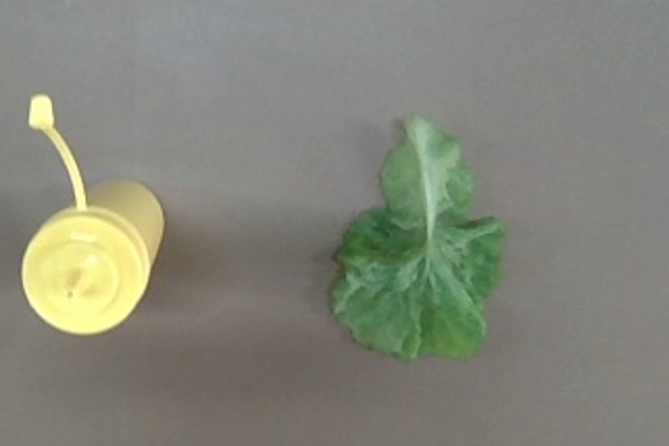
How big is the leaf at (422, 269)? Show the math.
Actual size ~ 13.6 cm
Opposite edges: (379, 351), (470, 181)
Apparent size = sqrt((470 - 379)**2 + (351 - 181)**2) = 193 px
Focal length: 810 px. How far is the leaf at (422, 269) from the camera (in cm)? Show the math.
Depth = focal length * actual size / apparent size = 810 * 13.6 / 193 = 57.1 cm
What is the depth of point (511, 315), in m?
0.574
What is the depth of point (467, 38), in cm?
54.6
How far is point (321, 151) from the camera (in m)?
0.559
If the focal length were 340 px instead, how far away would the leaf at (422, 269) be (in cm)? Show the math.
Depth = focal length * actual size / apparent size = 340 * 13.6 / 193 = 24.0 cm
